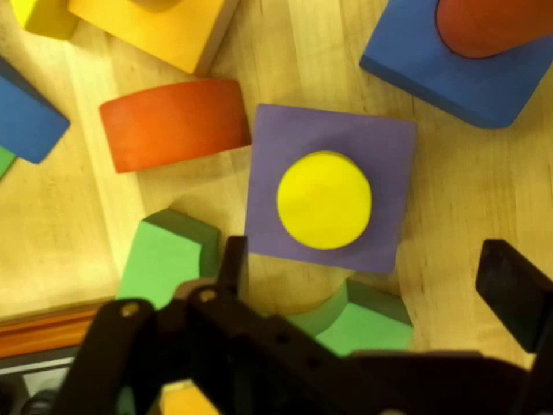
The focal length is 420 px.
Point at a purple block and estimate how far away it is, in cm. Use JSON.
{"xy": [387, 184], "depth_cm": 20.2}
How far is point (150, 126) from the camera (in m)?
0.207
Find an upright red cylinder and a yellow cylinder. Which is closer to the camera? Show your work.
Upright red cylinder: pixel (485, 26), depth ~ 14.4 cm
Yellow cylinder: pixel (324, 200), depth ~ 16.8 cm
Compare the depths: 14.4 < 16.8
Closer: upright red cylinder
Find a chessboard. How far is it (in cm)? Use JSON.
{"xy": [5, 343], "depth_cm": 27.2}
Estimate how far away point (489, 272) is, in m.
0.154
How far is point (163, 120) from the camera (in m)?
0.207
